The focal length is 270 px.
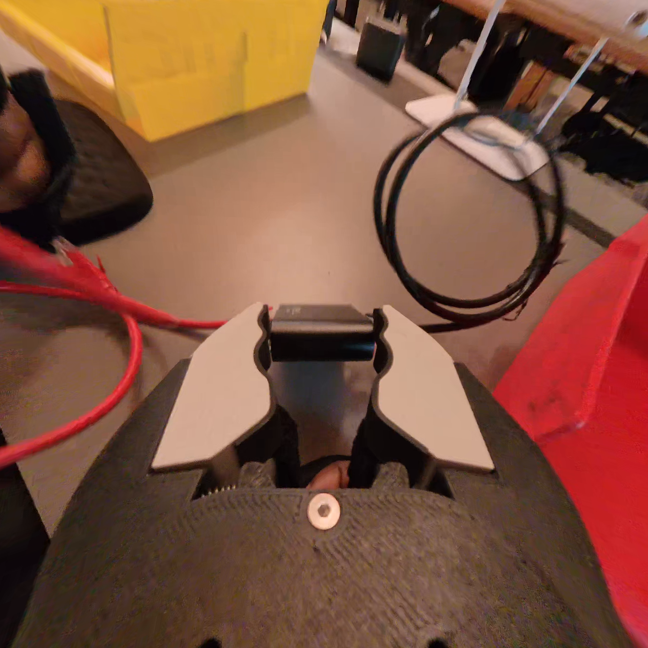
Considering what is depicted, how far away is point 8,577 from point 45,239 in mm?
177

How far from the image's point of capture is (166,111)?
27.5 cm

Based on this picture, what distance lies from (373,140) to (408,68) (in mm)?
345

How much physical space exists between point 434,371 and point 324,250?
19.3cm

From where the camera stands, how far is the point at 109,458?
0.203 feet

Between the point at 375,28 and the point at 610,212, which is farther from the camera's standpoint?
the point at 375,28

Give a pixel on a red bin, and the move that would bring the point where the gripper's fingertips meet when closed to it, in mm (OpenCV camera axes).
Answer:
(578, 350), offset (126, 22, -10)

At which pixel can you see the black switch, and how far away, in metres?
(321, 336), 0.124 metres

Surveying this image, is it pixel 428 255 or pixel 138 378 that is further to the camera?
pixel 428 255

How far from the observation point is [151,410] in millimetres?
73

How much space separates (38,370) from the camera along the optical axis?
0.534 feet

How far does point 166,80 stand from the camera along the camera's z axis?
0.255 meters

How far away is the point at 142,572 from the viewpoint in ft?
0.139

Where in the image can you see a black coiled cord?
(393, 246)

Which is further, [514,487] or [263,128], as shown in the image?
[263,128]

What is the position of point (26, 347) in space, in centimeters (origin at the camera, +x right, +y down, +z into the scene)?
(-18.4, 1.4, 16.8)

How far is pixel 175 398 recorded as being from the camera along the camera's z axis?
77 millimetres

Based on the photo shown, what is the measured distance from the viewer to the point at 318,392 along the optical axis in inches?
7.41

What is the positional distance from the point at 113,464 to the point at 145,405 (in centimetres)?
1.7

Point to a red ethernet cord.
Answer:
(133, 350)

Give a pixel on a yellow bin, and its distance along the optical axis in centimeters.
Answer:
(210, 63), 27.5 centimeters

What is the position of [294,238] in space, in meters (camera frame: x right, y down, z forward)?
(-0.028, -0.081, 0.258)
